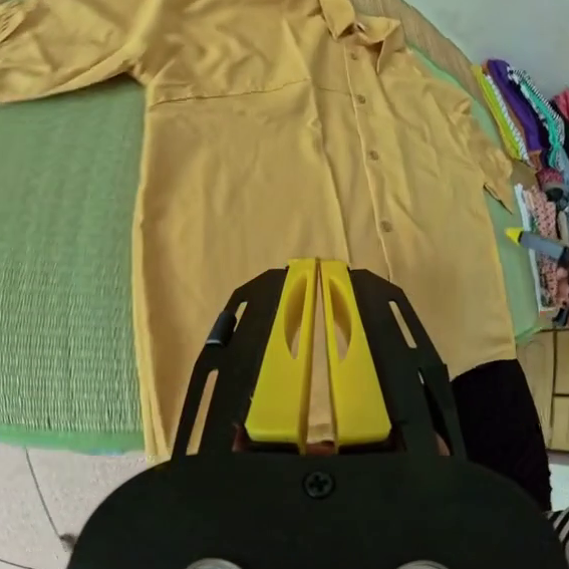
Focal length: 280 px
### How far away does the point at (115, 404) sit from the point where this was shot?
It's about 7.4 inches away.

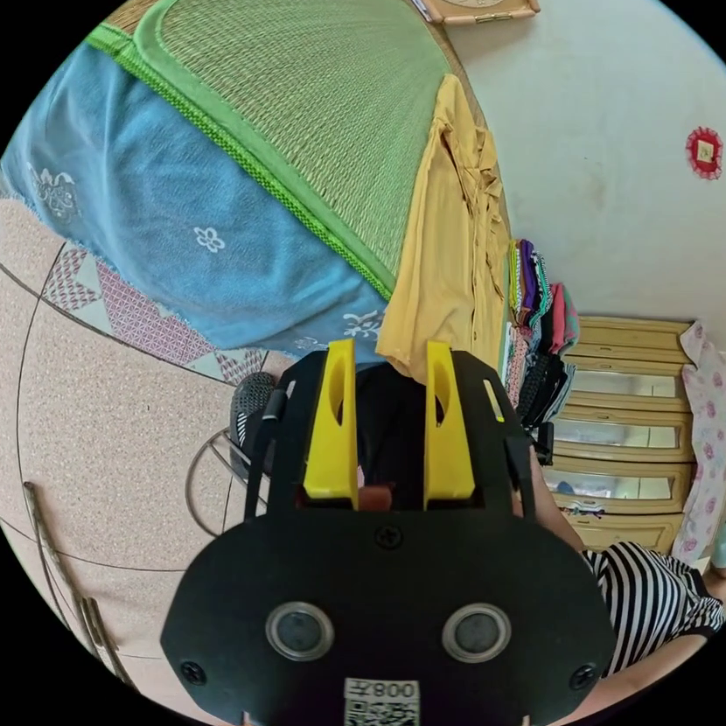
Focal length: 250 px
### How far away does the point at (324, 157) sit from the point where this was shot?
It's about 5.0 inches away.

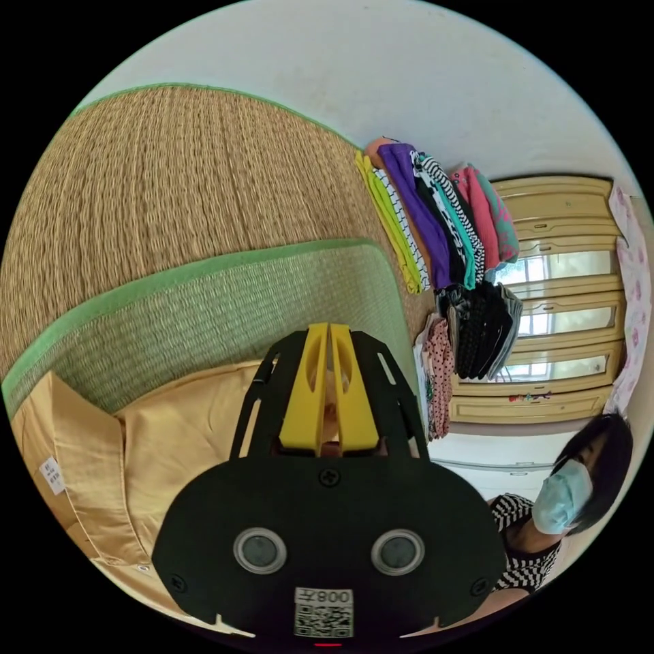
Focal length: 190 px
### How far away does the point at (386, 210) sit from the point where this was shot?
It's about 14.8 inches away.

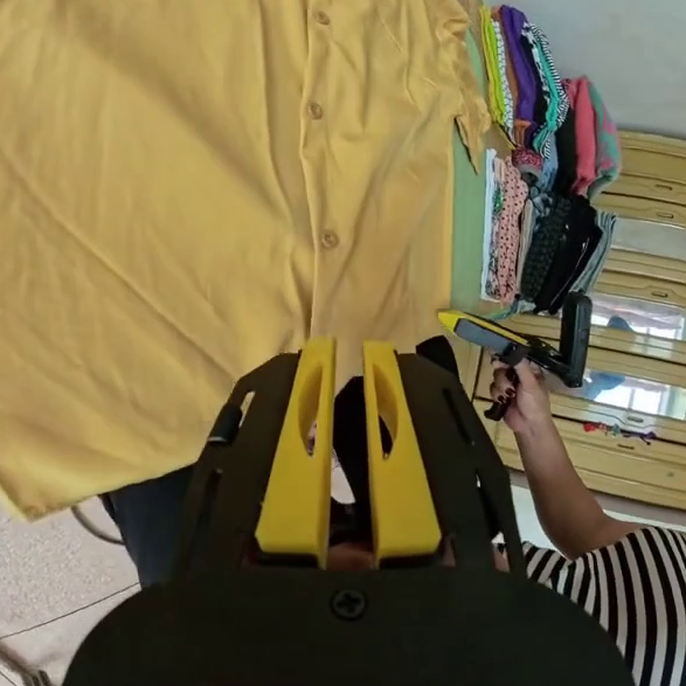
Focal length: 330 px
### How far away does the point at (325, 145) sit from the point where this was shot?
It's about 10.3 inches away.

